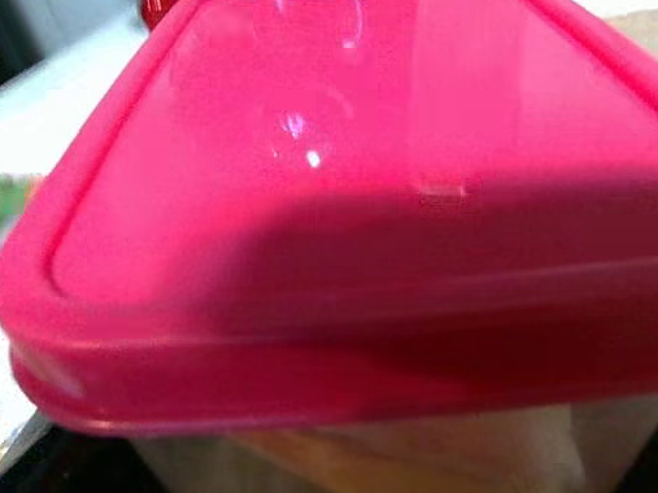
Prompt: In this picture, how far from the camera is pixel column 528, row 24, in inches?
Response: 2.8

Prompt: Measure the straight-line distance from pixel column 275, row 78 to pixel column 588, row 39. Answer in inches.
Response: 1.6

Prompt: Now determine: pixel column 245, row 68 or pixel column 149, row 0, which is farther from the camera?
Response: pixel column 149, row 0

